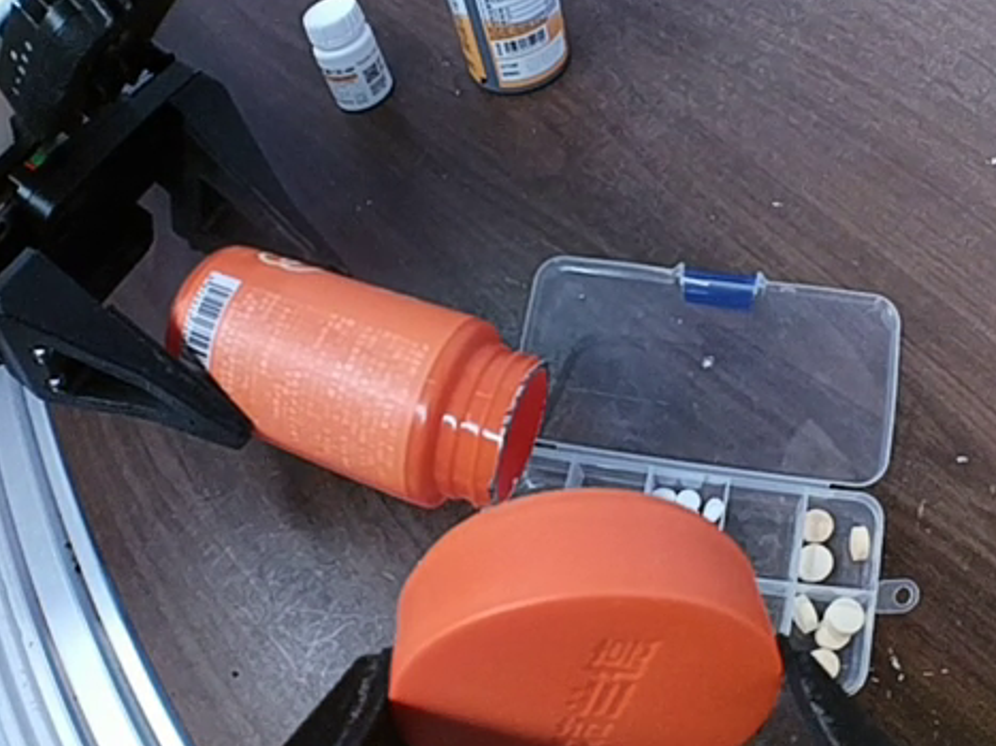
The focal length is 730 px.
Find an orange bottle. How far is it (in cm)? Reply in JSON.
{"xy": [399, 393], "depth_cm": 16.8}
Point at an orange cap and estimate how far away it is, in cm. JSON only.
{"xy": [585, 651], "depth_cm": 7.4}
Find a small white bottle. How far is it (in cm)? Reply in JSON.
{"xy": [346, 52], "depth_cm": 33.9}
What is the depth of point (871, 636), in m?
0.199
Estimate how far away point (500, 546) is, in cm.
7.9
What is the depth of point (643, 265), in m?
0.288
